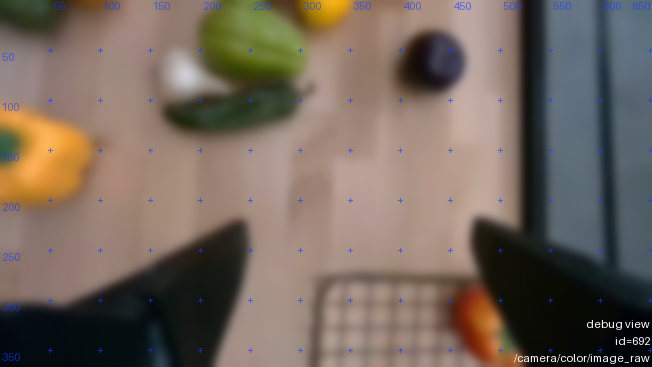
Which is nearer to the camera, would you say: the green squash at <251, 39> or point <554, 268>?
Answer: Point <554, 268>.
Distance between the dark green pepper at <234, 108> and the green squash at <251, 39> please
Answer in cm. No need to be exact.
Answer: About 6 cm.
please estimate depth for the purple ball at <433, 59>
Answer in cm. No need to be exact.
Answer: About 35 cm.
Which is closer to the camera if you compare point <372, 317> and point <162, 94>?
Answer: Point <162, 94>.
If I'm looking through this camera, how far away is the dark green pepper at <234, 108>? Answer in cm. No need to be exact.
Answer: About 31 cm.
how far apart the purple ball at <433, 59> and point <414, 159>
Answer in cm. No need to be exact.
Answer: About 11 cm.
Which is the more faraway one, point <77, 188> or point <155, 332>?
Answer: Point <77, 188>.
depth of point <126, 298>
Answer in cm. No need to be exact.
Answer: About 6 cm.
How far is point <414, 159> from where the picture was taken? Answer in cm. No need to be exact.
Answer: About 38 cm.
